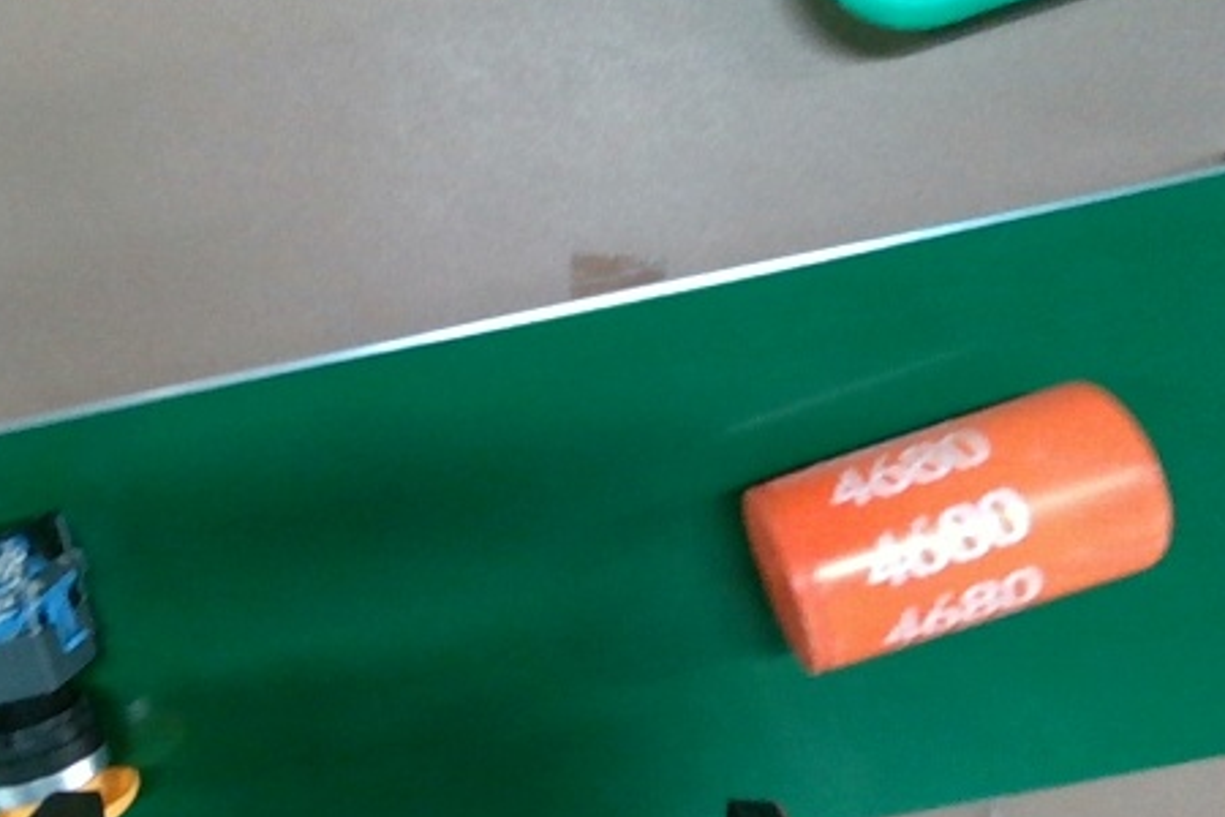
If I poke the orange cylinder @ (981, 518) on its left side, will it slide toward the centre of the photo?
no
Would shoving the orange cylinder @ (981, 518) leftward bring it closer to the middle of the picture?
yes
